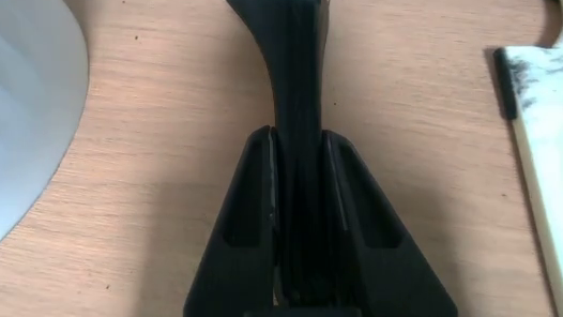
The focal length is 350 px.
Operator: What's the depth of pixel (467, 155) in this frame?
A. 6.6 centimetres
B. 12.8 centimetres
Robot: B
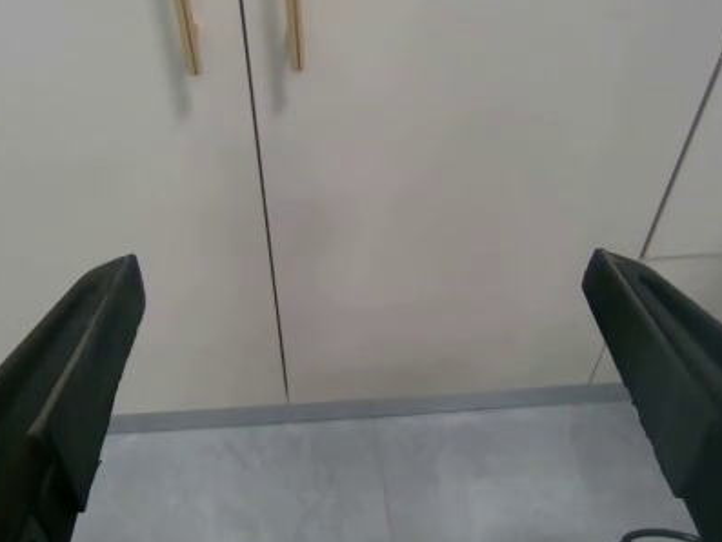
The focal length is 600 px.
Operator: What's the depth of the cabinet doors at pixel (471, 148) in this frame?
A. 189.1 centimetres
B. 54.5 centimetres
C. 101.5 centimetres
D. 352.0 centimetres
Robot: B
